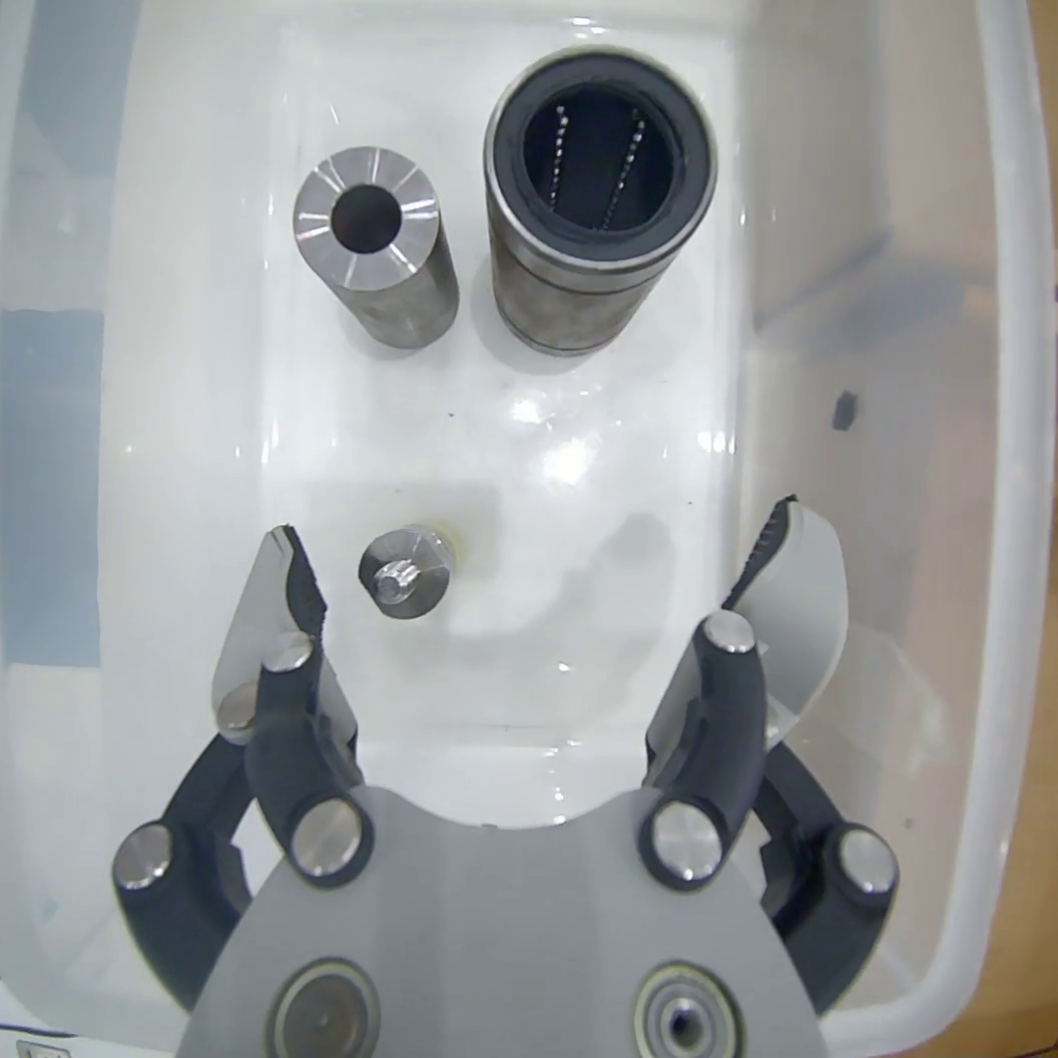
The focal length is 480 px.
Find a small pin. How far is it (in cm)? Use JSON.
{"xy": [402, 579], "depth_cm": 12.2}
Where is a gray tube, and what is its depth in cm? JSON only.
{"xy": [374, 248], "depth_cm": 12.8}
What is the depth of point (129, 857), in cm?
6.6
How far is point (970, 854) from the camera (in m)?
0.084
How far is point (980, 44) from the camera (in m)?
0.078
